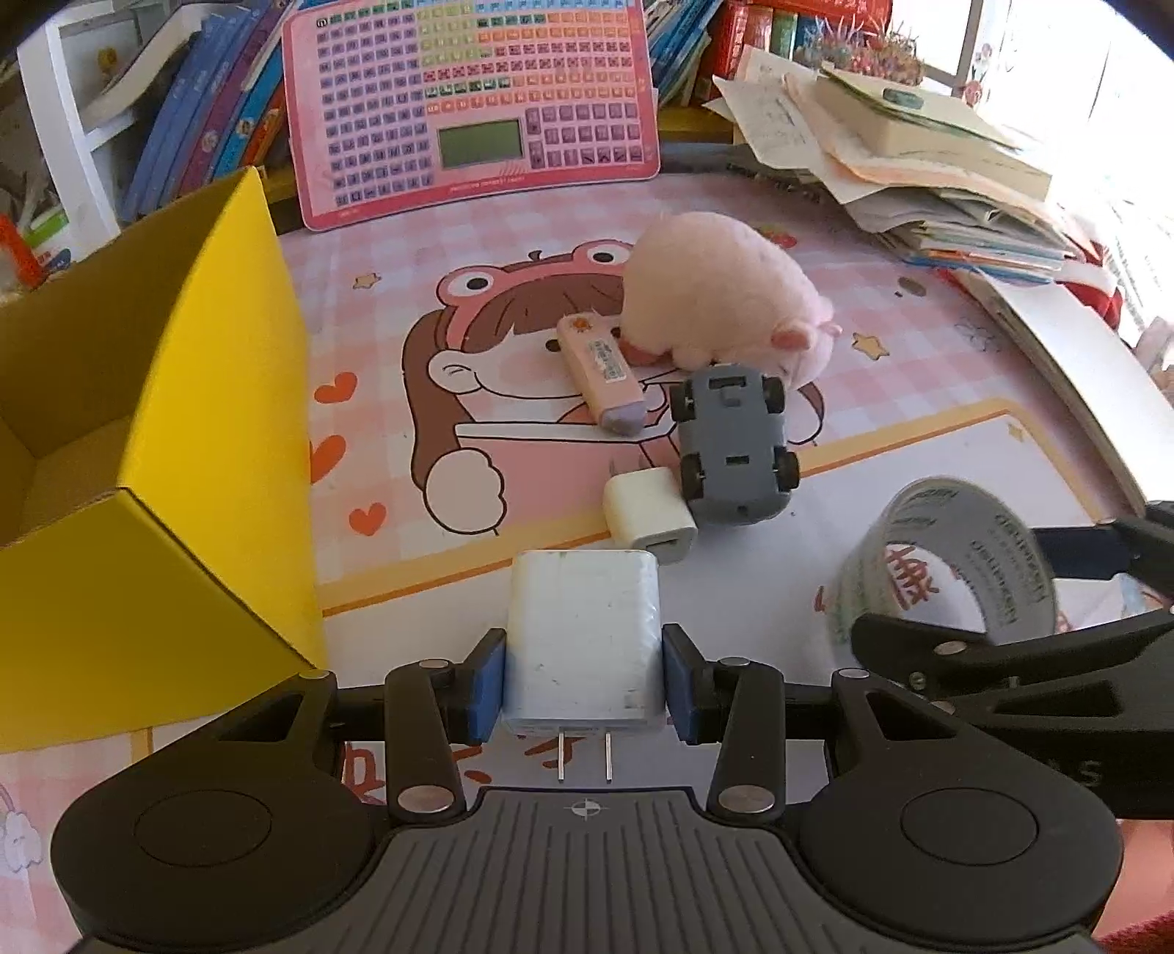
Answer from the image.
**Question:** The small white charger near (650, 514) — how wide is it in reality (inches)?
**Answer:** 1.2 inches

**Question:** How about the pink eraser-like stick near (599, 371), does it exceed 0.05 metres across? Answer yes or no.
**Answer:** No

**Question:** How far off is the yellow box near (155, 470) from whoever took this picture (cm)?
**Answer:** 9.1 centimetres

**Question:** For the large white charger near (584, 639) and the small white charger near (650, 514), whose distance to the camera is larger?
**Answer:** The small white charger

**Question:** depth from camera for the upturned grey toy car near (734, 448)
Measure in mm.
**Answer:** 193 millimetres

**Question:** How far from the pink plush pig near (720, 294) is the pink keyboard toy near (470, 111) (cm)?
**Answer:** 31.4 centimetres

